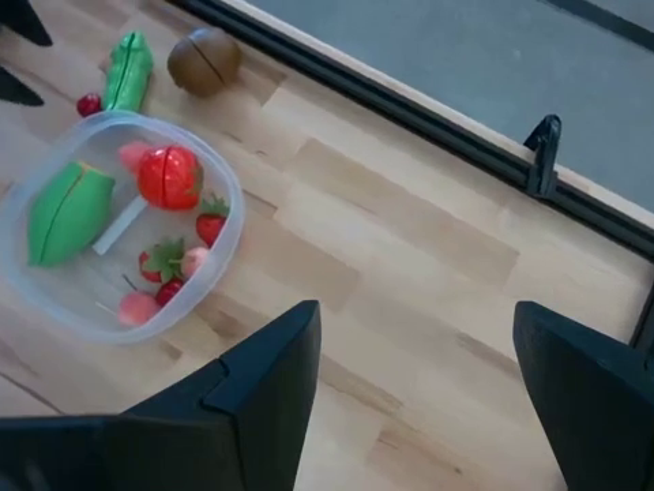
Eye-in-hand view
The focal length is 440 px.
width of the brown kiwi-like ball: 6.7 cm
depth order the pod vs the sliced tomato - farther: the pod
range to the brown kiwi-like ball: 38.5 cm
